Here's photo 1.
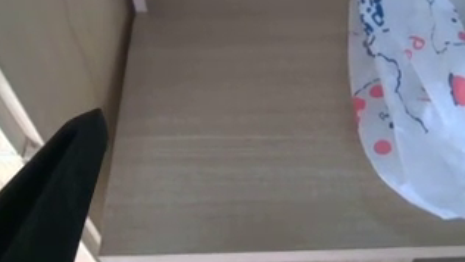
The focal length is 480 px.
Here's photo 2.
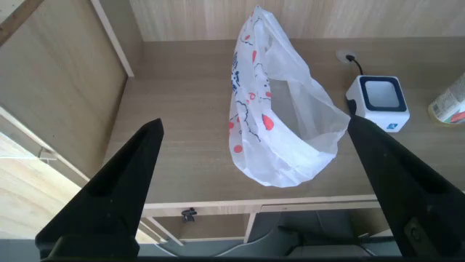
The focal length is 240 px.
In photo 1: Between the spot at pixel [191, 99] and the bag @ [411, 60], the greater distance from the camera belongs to the spot at pixel [191, 99].
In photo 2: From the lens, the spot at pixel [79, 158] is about 44.7cm away.
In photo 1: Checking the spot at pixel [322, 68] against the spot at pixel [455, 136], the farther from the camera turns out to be the spot at pixel [322, 68].
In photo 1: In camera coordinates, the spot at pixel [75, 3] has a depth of 46.2cm.
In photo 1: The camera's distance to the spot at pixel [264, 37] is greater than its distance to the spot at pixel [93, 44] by 9.1cm.
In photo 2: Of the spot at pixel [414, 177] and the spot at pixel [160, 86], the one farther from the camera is the spot at pixel [160, 86].
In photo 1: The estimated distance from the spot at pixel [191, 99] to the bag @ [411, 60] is 23.2cm.
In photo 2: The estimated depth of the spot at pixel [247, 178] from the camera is 46.1cm.
